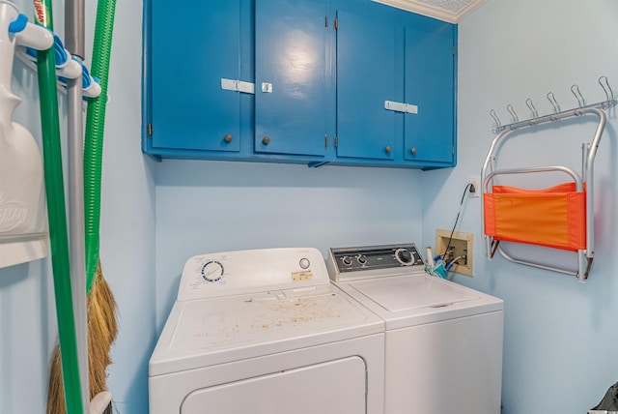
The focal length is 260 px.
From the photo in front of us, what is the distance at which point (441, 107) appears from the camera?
5.94 ft

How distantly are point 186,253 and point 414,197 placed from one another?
68.6 inches

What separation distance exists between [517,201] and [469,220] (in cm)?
43

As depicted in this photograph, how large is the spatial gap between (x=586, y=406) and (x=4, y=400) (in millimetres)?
1981

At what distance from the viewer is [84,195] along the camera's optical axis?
0.55 metres

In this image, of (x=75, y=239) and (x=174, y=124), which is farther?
(x=174, y=124)

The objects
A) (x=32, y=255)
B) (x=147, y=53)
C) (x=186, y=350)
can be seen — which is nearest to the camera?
(x=32, y=255)

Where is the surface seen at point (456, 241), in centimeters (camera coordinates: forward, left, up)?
(188, -105, -24)

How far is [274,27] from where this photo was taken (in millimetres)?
1414

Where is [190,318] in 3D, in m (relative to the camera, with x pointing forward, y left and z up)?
(1.12, 0.50, -0.47)

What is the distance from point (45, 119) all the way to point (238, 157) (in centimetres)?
99

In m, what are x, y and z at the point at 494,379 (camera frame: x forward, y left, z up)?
(1.32, -0.93, -0.86)

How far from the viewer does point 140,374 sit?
1.18 meters

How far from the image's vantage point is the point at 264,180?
1763mm

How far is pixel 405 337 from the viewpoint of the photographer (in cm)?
112

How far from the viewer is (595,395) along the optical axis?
3.76 ft

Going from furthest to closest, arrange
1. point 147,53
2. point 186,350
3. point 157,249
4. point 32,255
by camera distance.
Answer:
point 157,249
point 147,53
point 186,350
point 32,255

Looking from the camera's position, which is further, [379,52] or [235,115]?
[379,52]

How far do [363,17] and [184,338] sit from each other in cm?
192

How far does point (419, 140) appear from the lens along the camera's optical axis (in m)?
1.76

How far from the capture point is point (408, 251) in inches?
73.7

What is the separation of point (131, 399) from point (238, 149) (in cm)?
120

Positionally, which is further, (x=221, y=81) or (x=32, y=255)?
(x=221, y=81)
